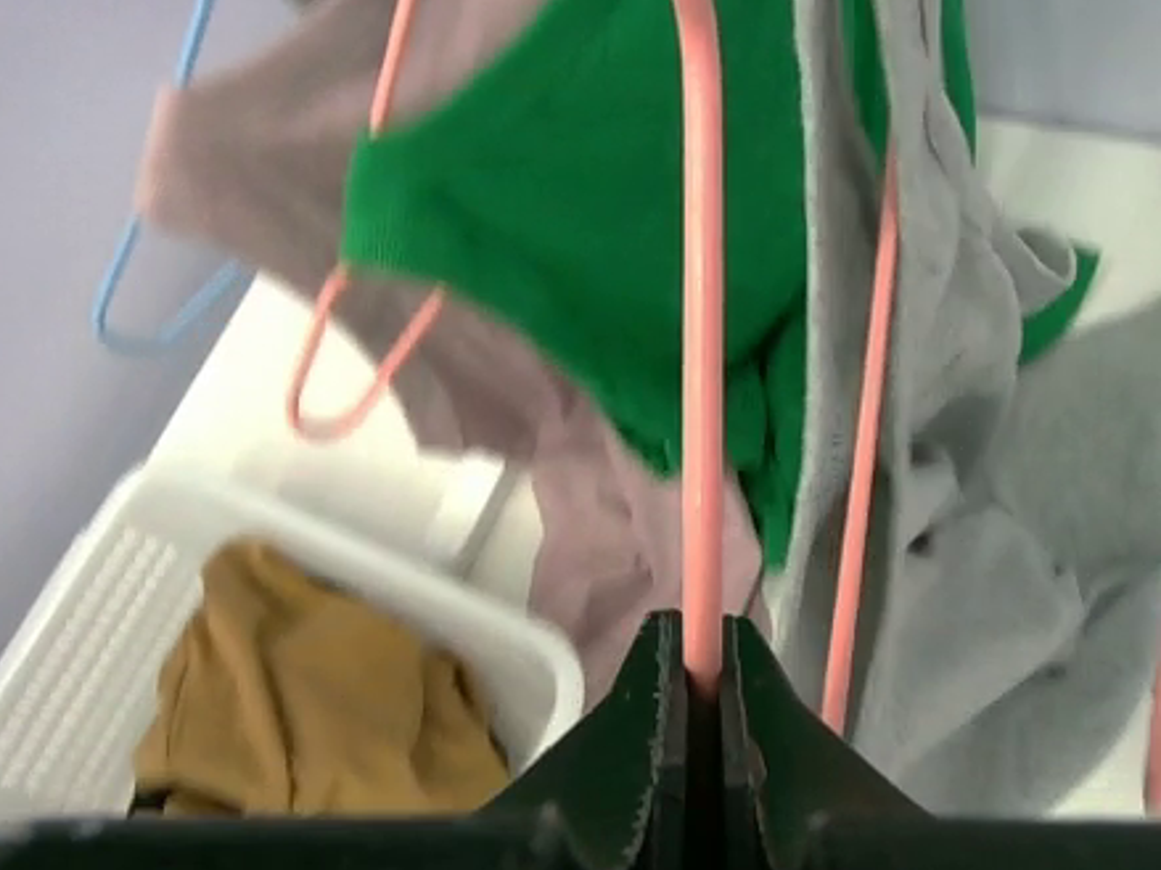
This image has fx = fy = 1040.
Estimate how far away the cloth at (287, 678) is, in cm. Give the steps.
Actual size ≈ 15.8 cm
Edges: (160, 678), (469, 678)
Size in the image = 469 - 160 = 309 px
Depth = focal length × actual size / size in the image = 1040 × 15.8 / 309 = 53.2 cm
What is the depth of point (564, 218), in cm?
37.7
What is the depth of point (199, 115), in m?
0.351
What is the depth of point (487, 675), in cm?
59.8
